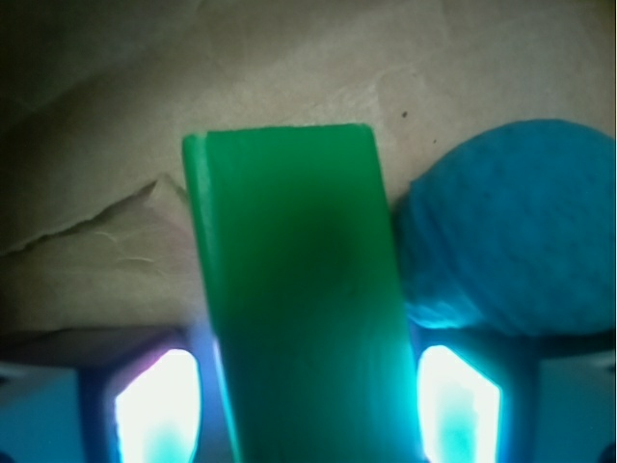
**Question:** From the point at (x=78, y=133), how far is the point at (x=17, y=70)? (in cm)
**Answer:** 2.3 centimeters

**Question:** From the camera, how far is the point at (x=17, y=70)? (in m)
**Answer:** 0.066 meters

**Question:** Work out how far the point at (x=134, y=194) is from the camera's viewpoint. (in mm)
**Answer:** 68 millimeters

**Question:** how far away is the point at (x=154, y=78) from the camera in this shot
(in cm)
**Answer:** 6.6 centimeters

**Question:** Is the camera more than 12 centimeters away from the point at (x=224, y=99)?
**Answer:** no

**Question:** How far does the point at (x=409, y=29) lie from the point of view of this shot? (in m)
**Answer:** 0.063 meters

